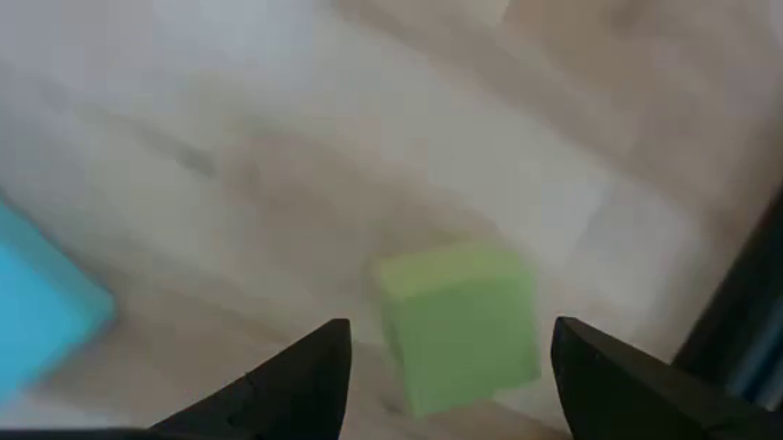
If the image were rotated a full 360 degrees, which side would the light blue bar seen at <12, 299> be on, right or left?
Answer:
left
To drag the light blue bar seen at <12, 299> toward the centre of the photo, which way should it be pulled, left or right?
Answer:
right
